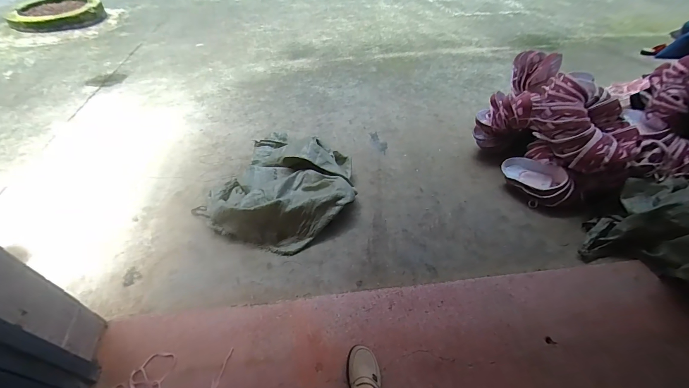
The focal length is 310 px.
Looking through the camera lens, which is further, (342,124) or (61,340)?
(342,124)

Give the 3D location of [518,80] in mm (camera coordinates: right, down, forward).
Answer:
(1308, -855, 2343)

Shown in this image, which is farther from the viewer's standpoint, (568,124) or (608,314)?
(568,124)

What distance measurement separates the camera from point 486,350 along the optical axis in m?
0.952

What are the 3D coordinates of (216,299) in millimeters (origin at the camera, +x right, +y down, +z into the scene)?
(-420, 347, 1026)

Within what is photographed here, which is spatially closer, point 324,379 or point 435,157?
point 324,379

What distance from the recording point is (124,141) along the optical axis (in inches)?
73.80

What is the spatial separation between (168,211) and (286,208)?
59.3cm

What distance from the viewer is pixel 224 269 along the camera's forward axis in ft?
3.689

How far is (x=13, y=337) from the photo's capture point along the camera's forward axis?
678mm

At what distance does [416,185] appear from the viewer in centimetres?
154.0

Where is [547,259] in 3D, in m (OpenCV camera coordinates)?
(0.842, 0.273, 1.294)

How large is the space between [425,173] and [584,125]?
0.812 metres

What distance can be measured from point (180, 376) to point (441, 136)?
1709 millimetres

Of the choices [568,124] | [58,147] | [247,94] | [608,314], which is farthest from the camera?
[247,94]

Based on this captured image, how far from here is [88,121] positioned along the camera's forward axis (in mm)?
2147

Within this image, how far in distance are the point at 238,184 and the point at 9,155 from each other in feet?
5.266

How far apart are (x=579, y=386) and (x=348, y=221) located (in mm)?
903

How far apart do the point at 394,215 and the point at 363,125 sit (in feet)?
2.790

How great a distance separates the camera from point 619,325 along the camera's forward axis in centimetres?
101.4

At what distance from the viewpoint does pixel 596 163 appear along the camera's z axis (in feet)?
4.943

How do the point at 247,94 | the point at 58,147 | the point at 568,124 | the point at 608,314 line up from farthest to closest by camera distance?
the point at 247,94
the point at 58,147
the point at 568,124
the point at 608,314

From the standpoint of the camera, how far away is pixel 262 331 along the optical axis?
37.44 inches
